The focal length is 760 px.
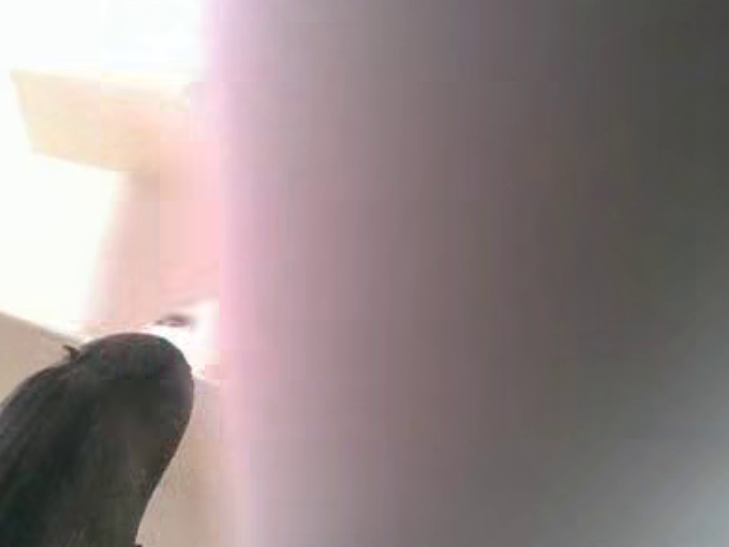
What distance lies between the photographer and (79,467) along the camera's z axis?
0.226ft

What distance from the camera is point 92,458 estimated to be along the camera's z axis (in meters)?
0.071

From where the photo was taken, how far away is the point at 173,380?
99mm

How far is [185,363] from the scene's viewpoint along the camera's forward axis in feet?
0.333

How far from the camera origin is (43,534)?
0.063 metres

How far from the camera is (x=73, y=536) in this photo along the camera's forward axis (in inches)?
2.63

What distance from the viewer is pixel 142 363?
0.094 metres
